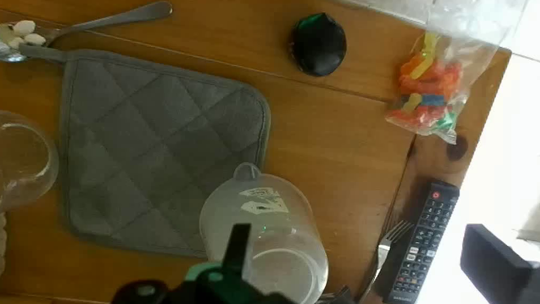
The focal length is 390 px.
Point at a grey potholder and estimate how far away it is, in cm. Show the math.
Pixel: (155, 144)
Edges: (120, 246), (149, 62)
Apparent size = √((149 − 120)² + (246 − 62)²) = 186 px
Physical size ≈ 20.8 cm
Distance = focal length × physical size / apparent size = 390 × 20.8 / 186 = 43.6 cm
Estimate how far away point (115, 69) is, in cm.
38.7
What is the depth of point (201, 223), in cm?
43.2
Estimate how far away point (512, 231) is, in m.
1.546
